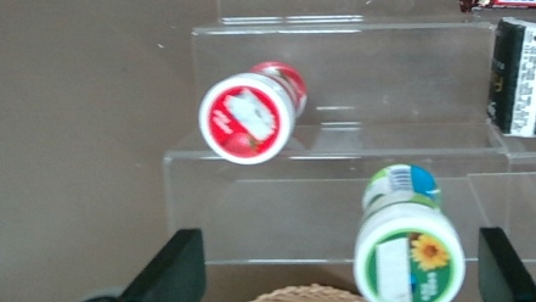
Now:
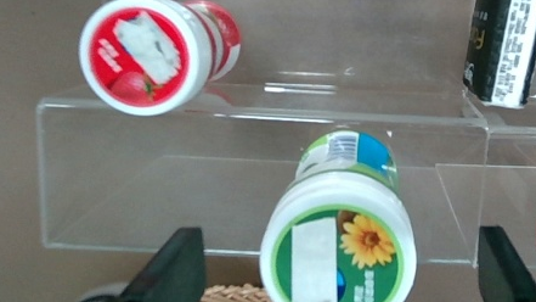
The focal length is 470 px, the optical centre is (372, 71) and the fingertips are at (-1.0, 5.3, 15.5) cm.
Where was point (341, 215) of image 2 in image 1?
[410, 235]
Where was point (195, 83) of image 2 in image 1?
[286, 138]
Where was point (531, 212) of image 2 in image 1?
out of view
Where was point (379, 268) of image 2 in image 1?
[438, 270]
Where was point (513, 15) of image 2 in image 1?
[524, 66]
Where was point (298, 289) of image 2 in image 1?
[383, 287]
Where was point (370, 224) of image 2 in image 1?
[430, 240]
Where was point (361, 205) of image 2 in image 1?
[423, 227]
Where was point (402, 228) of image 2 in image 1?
[453, 242]
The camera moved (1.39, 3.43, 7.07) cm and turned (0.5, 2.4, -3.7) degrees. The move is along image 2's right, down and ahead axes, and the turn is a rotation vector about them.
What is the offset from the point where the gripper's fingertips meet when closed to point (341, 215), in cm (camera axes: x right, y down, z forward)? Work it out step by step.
Same point in image 1: (410, 235)
Lens distortion: small
Corrected for the turn = (410, 235) rotated by (-0.5, -2.4, 3.7) degrees = (380, 241)
Disparity in x = 380 - 341 = 39 px
Pixels from centre = 380 - 372 = 8 px
Depth = (focal length * move right - pixels from centre * move ahead) / disparity = (470 * 1.39 - 8 * 7.07) / 39 = (653.3 - 56.56) / 39 = 596.74 / 39 = 15.3 cm
Right of the camera = (x - centre x) * depth / focal length = (341 - 372) * 15.3 / 470 = -1.0 cm
Down from the camera = (y - centre y) * depth / focal length = (215 - 71) * 15.3 / 470 = 4.7 cm
From the fingertips = (right, down, depth) - fingertips = (-1.0, 4.7, 15.3) - (-1.0, 5.3, 15.5) = (0.0, -0.6, -0.2) cm
Is that point where the fingertips would close? yes
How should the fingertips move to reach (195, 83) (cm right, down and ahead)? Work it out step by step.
Same point in image 1: (286, 138)
Lens distortion: small
Corrected for the turn = (286, 138) rotated by (-0.5, -2.4, 3.7) degrees = (261, 136)
Disparity in x = 261 - 195 = 66 px
Pixels from centre = 261 - 372 = -111 px
Depth = (focal length * move right - pixels from centre * move ahead) / disparity = (470 * 1.39 - (-111) * 7.07) / 66 = (653.3 - (-784.77)) / 66 = 1438.07 / 66 = 21.8 cm
Right of the camera = (x - centre x) * depth / focal length = (195 - 372) * 21.8 / 470 = -8.2 cm
Down from the camera = (y - centre y) * depth / focal length = (83 - 71) * 21.8 / 470 = 0.6 cm
From the fingertips = (right, down, depth) - fingertips = (-8.2, 0.6, 21.8) - (-1.0, 5.3, 15.5) = (-7.2, -4.7, 6.3) cm
Is that point where the fingertips would close? no
